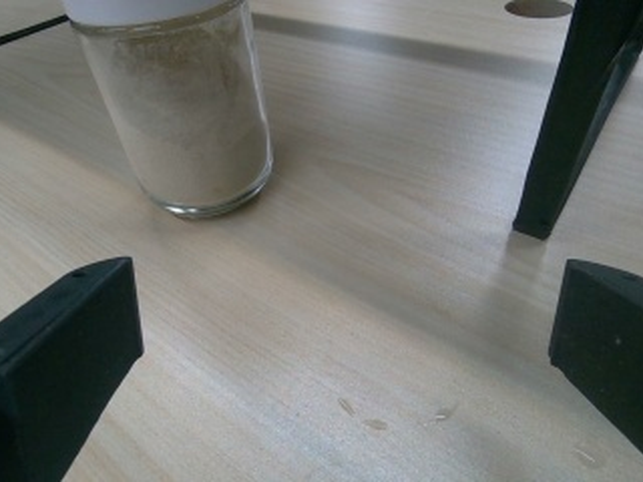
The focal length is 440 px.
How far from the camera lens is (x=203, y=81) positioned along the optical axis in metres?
0.135

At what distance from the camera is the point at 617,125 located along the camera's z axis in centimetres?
20.0

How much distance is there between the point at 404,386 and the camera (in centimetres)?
11.8

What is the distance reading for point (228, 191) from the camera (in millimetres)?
164

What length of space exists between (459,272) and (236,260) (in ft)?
0.251

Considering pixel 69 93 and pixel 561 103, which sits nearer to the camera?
pixel 561 103

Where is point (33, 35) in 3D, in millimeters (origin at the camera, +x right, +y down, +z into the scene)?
(-243, -174, 355)

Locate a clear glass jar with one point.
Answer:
(185, 121)

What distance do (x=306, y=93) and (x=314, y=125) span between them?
3.5 cm

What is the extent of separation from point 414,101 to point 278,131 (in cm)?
7.3

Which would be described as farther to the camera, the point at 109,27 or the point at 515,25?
the point at 515,25

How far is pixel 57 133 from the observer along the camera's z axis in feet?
0.754

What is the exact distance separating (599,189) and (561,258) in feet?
0.143

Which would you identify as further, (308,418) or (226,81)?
(226,81)

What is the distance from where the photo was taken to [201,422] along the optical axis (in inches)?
4.47

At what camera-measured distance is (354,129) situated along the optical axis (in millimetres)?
212

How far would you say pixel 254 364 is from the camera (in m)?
0.125

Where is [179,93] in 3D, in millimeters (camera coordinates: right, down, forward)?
(-45, -46, 135)
